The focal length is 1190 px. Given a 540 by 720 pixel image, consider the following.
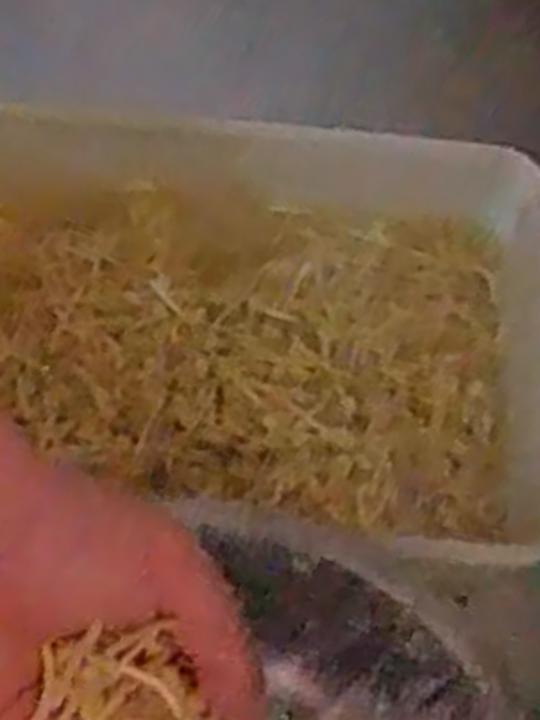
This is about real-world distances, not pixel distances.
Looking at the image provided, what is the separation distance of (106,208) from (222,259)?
70 millimetres

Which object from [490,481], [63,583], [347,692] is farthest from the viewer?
[490,481]

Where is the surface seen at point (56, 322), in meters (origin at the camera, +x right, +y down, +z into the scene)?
(-0.108, -0.019, 0.600)

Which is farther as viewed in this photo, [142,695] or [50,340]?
[50,340]

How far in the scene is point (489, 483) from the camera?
587mm

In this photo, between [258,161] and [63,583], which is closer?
[63,583]

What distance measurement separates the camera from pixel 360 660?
49.1cm

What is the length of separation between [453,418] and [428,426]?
13mm

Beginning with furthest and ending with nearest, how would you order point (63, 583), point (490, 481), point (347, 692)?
point (490, 481) → point (347, 692) → point (63, 583)

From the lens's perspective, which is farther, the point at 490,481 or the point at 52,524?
the point at 490,481

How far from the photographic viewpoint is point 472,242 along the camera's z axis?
0.624 meters

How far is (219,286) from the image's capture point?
0.623 m

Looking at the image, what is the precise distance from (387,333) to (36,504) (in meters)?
0.294

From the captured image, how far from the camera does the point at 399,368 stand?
60.8 centimetres

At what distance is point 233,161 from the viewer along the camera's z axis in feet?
2.059

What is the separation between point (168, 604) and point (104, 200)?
335 mm

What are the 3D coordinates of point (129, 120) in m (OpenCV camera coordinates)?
(-0.073, -0.125, 0.624)

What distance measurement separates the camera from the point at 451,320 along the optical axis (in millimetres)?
627

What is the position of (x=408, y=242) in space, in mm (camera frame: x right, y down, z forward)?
(71, -61, 629)

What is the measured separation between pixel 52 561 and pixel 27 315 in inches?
10.31

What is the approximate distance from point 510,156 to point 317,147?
0.094 m

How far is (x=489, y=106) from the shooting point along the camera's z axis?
583mm

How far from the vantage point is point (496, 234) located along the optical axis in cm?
62.1
